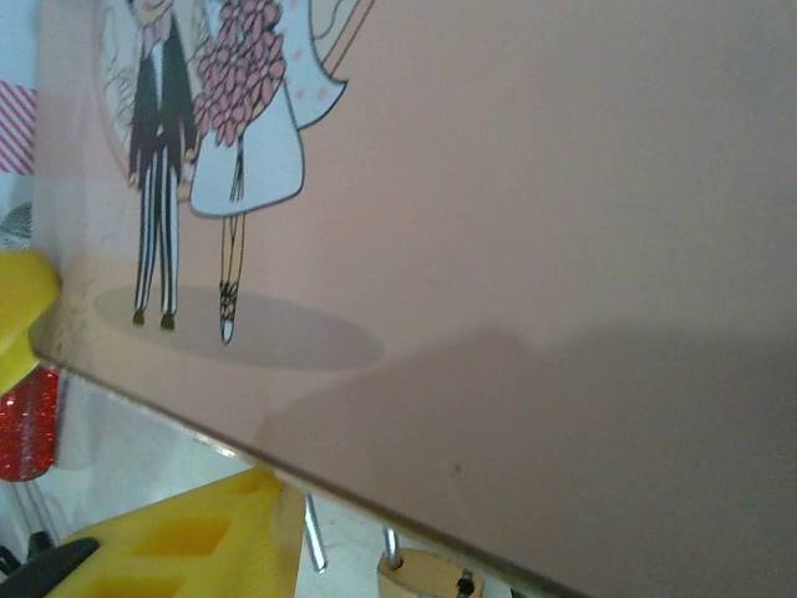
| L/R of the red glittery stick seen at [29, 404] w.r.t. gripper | left |
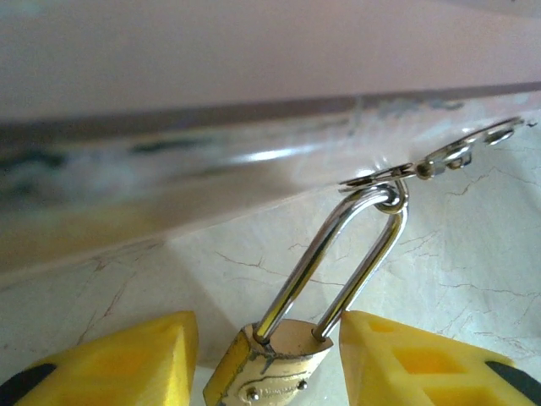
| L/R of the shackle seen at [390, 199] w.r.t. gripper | right |
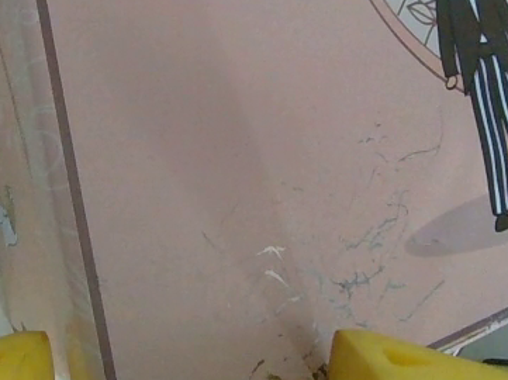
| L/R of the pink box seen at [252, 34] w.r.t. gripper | right |
